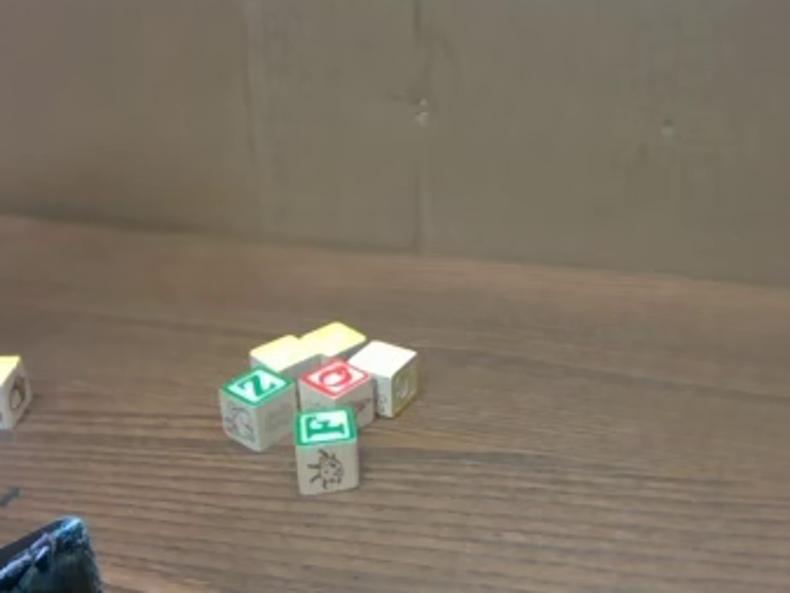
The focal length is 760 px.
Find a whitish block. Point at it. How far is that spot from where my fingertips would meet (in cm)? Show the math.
Where the fingertips would meet: pixel (458, 562), depth ~ 9.5 cm
Whitish block: pixel (261, 404), depth ~ 40.4 cm
Forward = object depth - fingertip depth = 40.4 - 9.5 = 30.9 cm
Right of the fingertips ~ -10.5 cm
Down from the fingertips ~ 3.0 cm
Distance = sqrt(forward**2 + right**2 + down**2) = sqrt(30.9**2 + (-10.5)**2 + 3.0**2) = 32.8 cm
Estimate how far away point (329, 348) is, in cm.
45.5
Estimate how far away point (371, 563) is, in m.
0.341
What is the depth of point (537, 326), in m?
0.542
